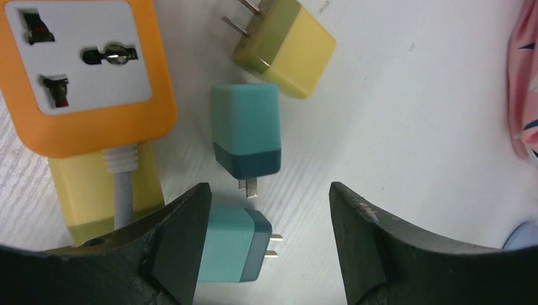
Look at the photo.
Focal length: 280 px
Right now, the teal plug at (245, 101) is 4.9 cm from the gripper tips.
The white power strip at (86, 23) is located 10.4 cm from the end effector's fingertips.
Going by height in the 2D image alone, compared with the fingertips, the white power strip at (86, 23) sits higher.
